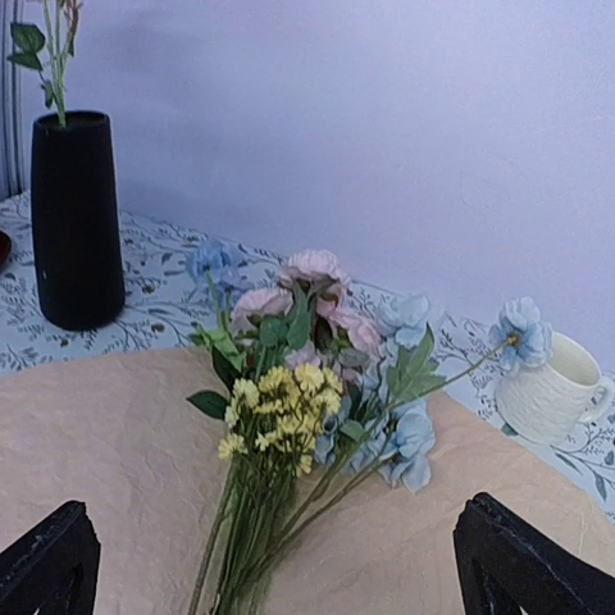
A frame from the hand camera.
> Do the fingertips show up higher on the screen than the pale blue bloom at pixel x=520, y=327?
no
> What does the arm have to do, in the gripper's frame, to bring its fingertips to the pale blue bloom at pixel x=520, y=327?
right 21.2 centimetres / down 7.0 centimetres / forward 22.6 centimetres
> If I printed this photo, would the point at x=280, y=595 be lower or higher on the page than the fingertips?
lower
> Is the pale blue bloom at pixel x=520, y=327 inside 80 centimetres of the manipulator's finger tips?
yes
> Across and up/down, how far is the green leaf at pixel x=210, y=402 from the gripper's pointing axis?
left 4.7 centimetres / down 12.5 centimetres
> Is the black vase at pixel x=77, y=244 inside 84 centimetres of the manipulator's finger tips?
yes
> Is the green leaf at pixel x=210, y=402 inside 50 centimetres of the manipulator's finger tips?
yes
